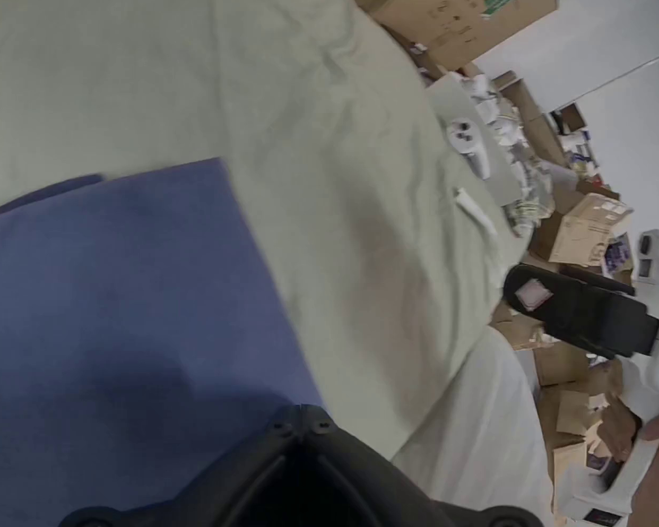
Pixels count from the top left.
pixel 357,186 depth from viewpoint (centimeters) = 24.3
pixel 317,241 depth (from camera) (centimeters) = 19.3
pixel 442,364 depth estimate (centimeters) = 25.0
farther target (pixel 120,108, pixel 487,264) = pixel 487,264
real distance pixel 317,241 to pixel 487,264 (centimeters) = 29.1
